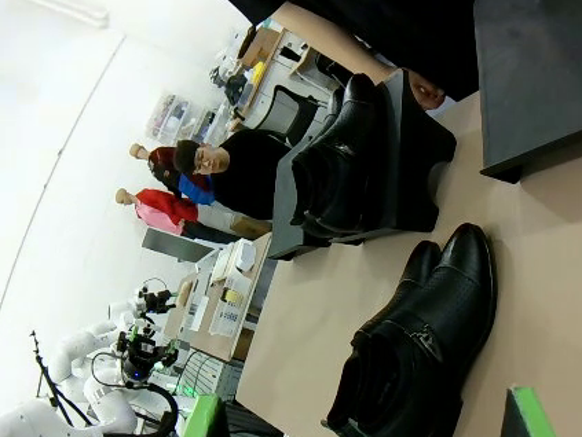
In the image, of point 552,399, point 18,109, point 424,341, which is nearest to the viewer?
point 552,399

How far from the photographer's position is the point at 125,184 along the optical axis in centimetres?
507.5

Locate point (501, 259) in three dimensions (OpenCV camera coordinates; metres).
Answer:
(0.233, 0.042, 0.516)

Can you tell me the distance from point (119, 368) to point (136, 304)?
115.0cm

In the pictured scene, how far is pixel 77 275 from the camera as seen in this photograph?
4668 mm

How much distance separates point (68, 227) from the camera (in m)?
4.706

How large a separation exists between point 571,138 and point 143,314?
89.45 inches

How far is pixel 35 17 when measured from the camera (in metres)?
4.743

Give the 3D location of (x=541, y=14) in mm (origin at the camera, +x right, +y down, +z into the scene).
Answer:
(254, -222, 446)

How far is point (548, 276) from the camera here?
0.437 metres

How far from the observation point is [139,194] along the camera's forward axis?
191.57 inches

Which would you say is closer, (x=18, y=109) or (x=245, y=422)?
(x=245, y=422)

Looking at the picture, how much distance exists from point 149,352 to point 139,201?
398.3cm

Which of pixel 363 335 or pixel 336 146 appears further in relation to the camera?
pixel 336 146

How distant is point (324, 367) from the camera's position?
0.823m

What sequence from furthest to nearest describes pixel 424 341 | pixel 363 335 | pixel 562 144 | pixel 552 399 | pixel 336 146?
pixel 336 146 → pixel 363 335 → pixel 424 341 → pixel 562 144 → pixel 552 399

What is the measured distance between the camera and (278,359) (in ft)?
3.436

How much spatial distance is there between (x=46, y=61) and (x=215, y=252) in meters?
3.367

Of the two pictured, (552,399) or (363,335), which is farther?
(363,335)

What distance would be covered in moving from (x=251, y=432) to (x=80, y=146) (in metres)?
3.818

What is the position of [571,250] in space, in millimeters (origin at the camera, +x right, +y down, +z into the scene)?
(266, 26, 420)

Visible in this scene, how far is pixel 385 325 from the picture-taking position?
502 mm

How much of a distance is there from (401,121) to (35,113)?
497.8 centimetres
